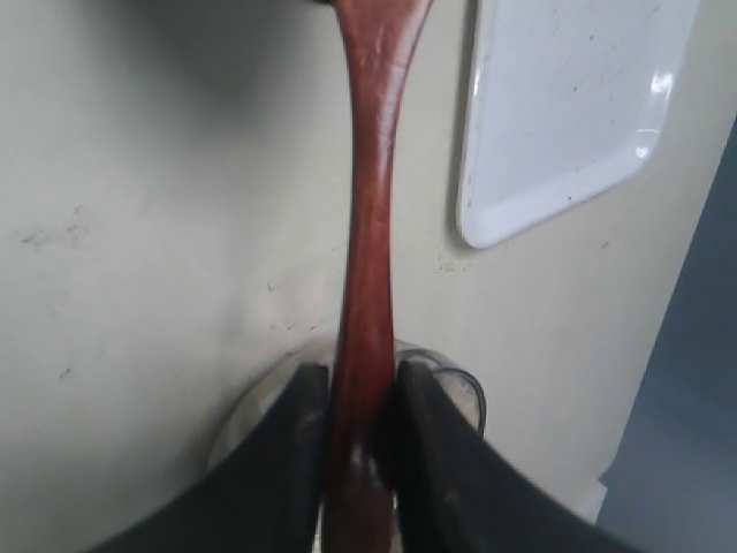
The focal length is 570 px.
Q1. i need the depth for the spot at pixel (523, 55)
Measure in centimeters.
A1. ~27.0 cm

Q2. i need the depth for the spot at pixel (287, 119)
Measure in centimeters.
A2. ~20.4 cm

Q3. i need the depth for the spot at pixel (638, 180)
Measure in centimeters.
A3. ~42.4 cm

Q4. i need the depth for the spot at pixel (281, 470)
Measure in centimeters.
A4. ~7.6 cm

